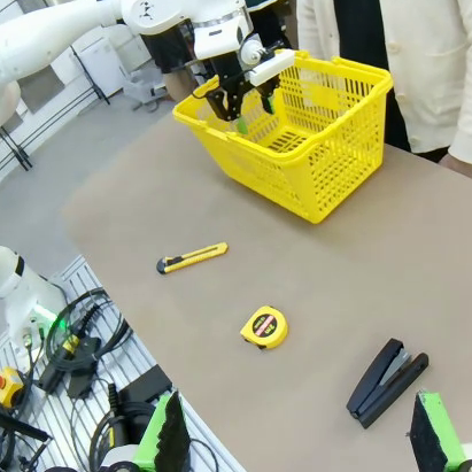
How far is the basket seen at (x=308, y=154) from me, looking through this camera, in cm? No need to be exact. 56
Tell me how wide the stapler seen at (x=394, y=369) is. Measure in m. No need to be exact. 0.05
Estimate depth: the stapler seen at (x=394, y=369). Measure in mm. 512
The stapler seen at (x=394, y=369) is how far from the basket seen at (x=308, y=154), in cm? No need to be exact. 31
